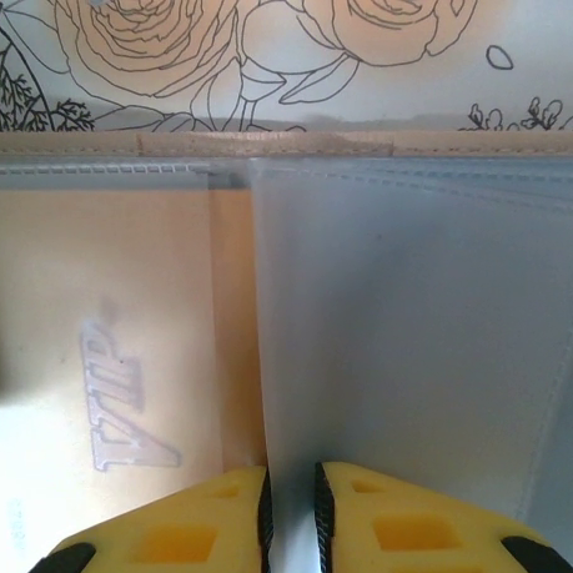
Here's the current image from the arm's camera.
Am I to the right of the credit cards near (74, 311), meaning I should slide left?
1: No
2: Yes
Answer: 2
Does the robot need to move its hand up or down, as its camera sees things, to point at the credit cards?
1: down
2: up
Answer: 2
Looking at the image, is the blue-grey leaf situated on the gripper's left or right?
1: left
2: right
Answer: 2
